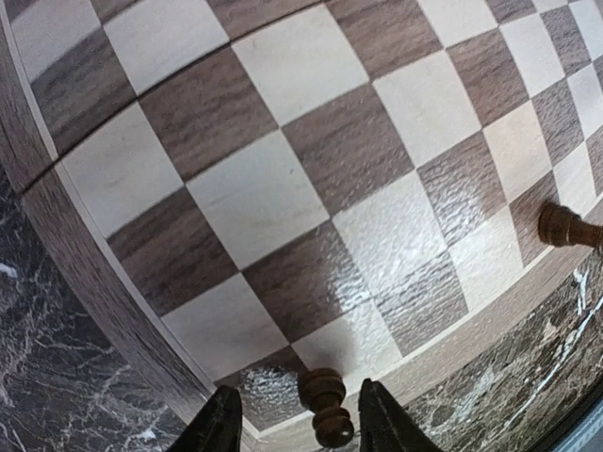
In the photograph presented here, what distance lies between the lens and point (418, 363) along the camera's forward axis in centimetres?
10.9

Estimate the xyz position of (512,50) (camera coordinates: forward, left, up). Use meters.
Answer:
(0.089, -0.082, 0.066)

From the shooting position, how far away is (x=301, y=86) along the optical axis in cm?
8.5

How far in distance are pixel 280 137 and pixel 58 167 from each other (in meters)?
0.069

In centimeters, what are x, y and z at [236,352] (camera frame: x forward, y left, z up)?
(9.9, 1.8, -4.1)

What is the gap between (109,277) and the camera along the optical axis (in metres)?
0.089

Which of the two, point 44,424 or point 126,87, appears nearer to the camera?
point 126,87

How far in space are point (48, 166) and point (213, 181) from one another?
2.16 inches

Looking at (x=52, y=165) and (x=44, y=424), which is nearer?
(x=52, y=165)

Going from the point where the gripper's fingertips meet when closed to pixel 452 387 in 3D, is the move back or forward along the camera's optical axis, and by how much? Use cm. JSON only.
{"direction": "forward", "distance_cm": 5.3}

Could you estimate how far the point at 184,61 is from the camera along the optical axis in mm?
79

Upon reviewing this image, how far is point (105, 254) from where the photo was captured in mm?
87

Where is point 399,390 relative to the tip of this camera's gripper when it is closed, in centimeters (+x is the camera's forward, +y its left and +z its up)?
(1.8, -3.9, -1.0)

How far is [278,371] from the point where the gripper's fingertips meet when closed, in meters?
0.013

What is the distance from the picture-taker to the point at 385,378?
0.355ft

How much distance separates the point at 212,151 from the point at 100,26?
0.183 ft

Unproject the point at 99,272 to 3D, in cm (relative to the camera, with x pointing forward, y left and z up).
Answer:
(8.8, 6.1, -1.4)

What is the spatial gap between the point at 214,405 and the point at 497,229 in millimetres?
109

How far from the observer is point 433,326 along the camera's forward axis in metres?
0.106

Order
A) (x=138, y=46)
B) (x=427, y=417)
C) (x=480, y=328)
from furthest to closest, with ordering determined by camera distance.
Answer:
1. (x=427, y=417)
2. (x=480, y=328)
3. (x=138, y=46)

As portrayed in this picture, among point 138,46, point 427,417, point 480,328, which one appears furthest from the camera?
point 427,417

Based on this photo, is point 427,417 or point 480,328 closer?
point 480,328

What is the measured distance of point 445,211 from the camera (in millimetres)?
97

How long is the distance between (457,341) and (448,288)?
2.5 cm

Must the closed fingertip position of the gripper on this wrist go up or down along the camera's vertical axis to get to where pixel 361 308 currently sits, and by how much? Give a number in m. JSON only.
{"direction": "up", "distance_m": 0.028}

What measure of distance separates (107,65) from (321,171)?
0.235 feet

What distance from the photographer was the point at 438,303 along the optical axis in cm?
10.4
